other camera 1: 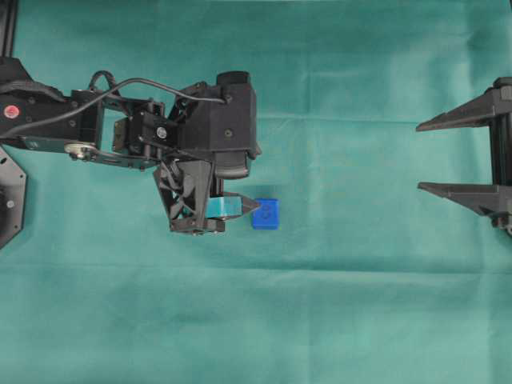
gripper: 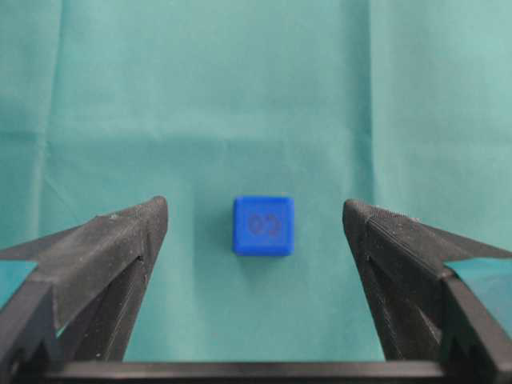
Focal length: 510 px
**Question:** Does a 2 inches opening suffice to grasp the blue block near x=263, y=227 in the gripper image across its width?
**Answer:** yes

